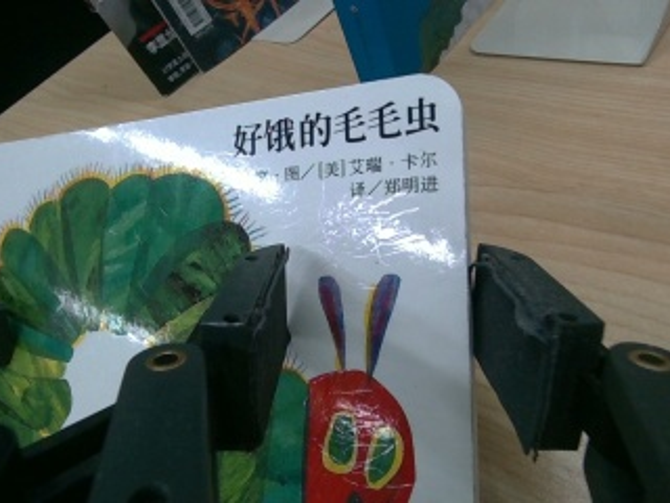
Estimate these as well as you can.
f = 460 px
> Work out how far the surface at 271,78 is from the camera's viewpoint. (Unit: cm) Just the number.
30.0
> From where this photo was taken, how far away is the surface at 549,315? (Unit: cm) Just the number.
6.8
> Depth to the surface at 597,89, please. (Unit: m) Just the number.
0.191
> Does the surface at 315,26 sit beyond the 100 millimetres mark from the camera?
Yes
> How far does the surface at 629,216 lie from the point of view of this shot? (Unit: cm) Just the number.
15.0
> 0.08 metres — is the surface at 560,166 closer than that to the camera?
No
